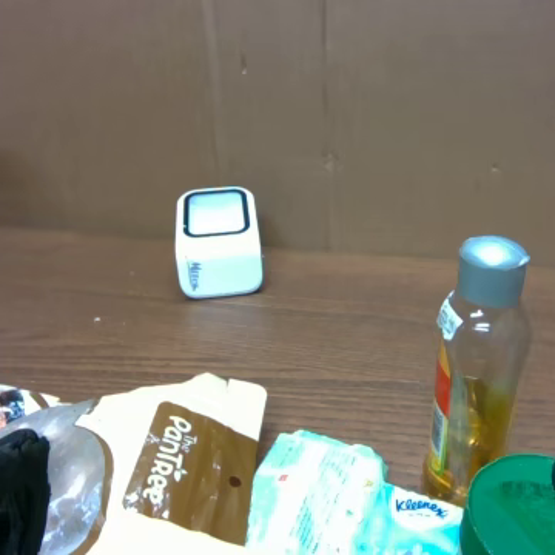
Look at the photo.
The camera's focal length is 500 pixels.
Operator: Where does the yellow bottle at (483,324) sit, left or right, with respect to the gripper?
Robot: Right, as far as I can tell.
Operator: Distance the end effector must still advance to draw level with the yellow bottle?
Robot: The yellow bottle: 5.4 in.
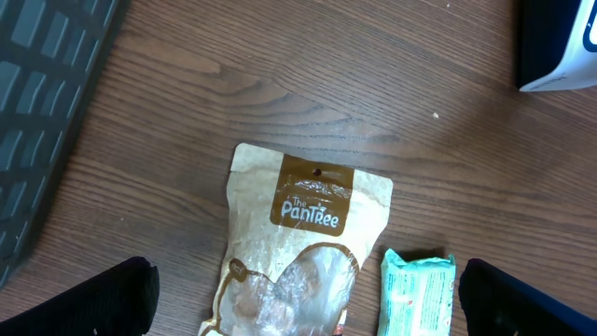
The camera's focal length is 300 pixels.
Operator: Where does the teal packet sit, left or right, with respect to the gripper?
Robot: Right, as far as I can tell.
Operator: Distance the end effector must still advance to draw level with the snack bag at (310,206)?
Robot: The snack bag at (310,206): 6.2 in.
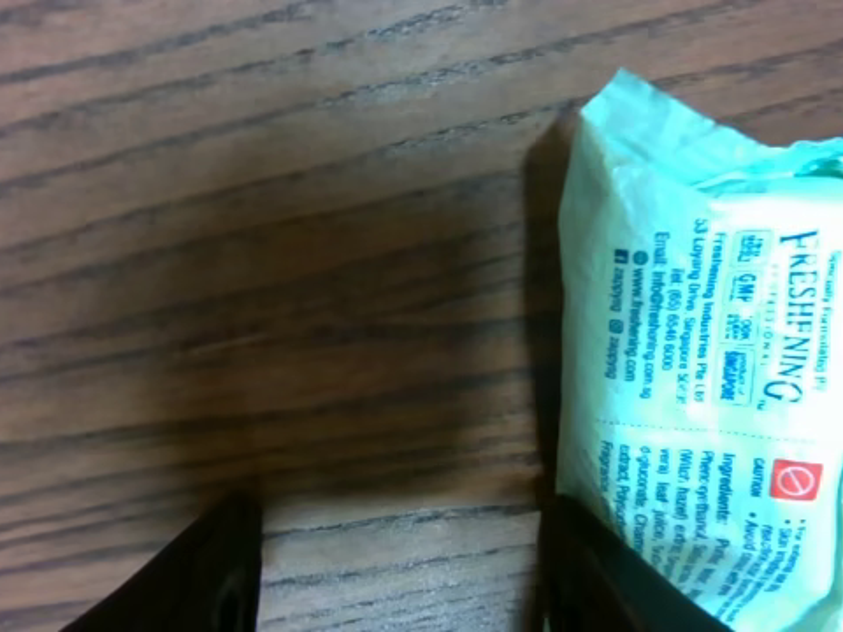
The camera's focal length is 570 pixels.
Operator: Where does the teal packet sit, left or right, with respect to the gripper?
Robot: Right, as far as I can tell.
